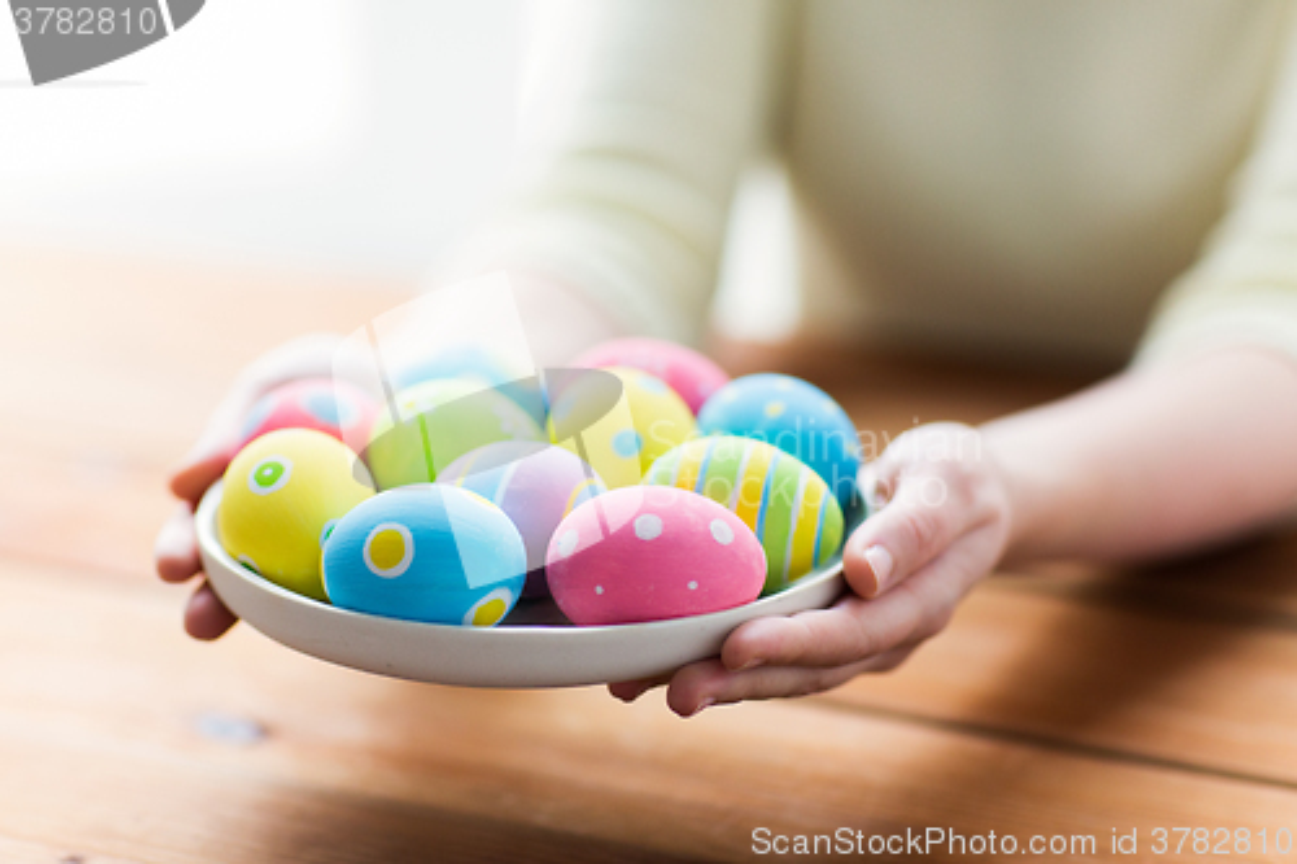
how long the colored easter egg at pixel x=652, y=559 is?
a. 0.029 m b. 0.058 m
b
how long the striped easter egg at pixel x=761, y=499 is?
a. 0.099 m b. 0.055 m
b
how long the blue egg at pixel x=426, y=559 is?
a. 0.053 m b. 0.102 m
a
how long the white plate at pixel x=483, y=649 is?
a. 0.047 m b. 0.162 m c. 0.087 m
b
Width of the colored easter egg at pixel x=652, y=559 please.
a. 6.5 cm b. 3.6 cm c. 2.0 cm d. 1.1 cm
b
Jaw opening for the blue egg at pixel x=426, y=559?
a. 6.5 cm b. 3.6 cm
b
